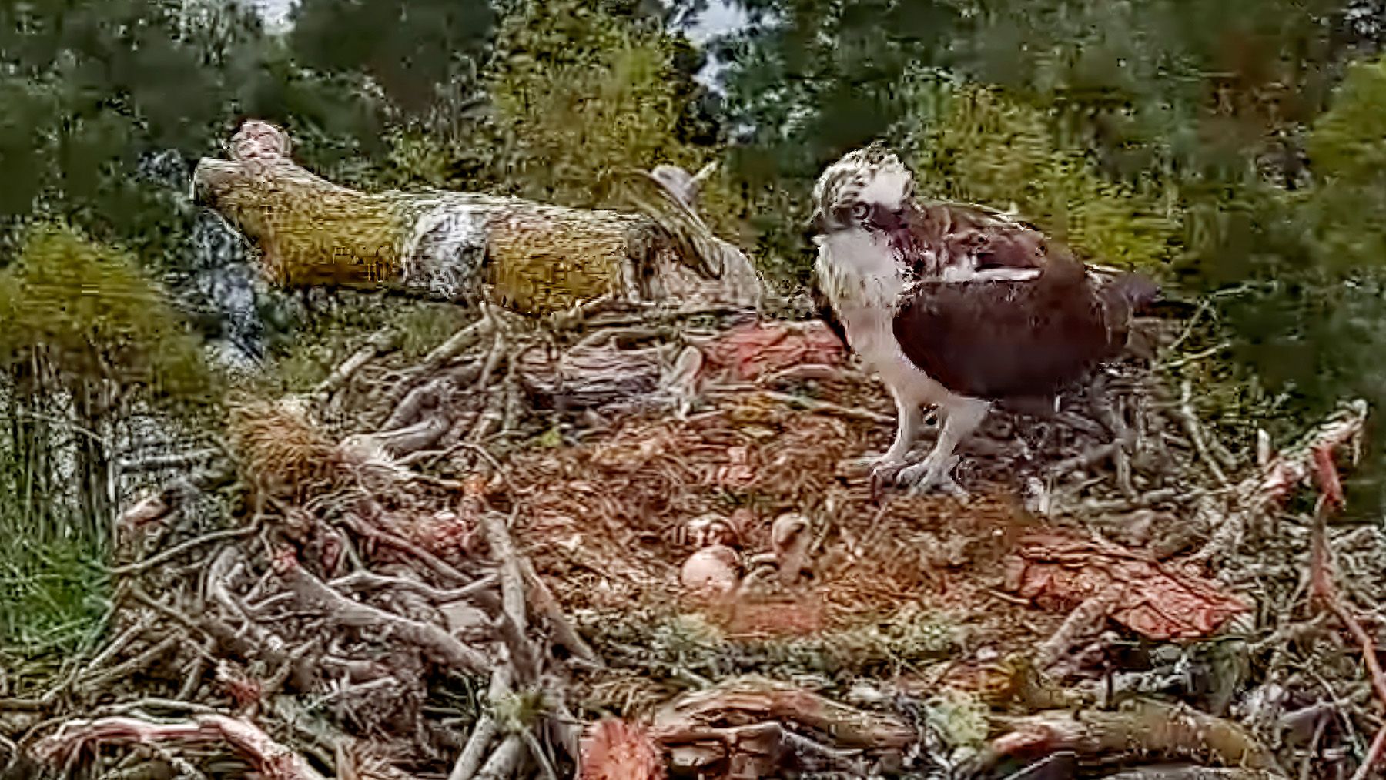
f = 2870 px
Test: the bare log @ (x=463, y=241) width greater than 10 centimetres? yes
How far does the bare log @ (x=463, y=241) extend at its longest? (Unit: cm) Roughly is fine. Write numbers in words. ninety-three centimetres
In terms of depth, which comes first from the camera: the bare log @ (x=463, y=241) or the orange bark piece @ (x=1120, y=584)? the orange bark piece
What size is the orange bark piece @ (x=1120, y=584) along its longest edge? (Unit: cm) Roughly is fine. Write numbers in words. twenty-eight centimetres
